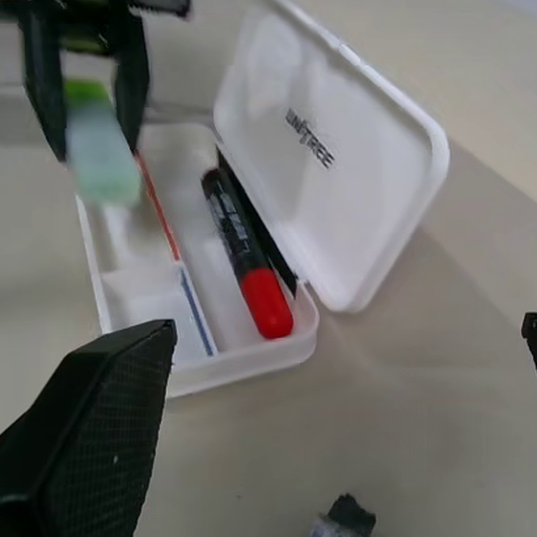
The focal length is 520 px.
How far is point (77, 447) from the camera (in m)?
0.061
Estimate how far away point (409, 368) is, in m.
0.223
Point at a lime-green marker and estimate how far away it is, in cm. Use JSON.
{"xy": [101, 159], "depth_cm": 22.5}
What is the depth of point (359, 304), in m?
0.214
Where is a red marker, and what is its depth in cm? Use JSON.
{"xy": [256, 277], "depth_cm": 22.8}
